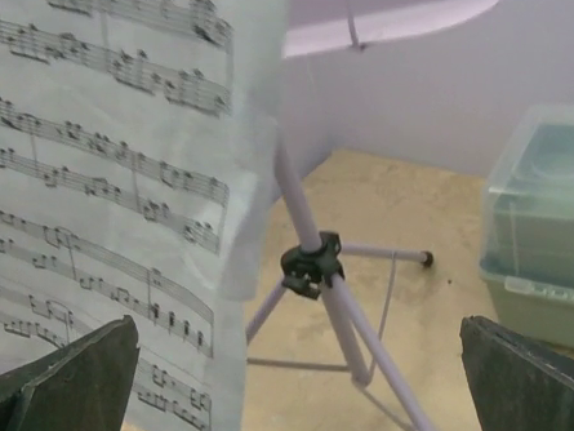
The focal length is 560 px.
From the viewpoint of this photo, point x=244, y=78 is 15.2 cm away.
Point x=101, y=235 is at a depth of 21.2 cm.
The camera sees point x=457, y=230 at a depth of 83.0 cm.
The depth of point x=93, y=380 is 11.7 cm.
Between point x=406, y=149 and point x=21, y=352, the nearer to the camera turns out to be point x=21, y=352.
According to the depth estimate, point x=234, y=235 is 18.0 cm from the camera.
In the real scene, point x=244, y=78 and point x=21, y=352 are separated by 19.4 cm, point to point.
